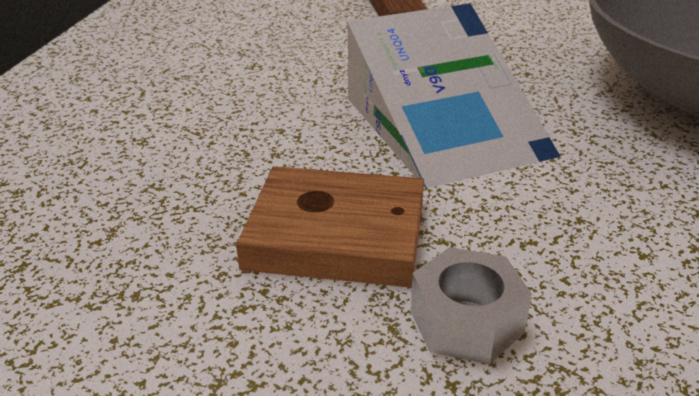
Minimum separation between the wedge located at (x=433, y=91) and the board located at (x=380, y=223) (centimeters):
1.0
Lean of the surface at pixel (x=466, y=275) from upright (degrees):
0
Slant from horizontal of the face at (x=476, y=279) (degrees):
90
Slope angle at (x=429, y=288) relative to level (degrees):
0
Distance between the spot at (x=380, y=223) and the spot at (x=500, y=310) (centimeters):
6.0
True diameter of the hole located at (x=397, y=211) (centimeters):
0.5
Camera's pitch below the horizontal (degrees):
35
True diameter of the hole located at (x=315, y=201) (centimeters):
1.4
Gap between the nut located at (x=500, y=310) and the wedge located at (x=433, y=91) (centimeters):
6.0
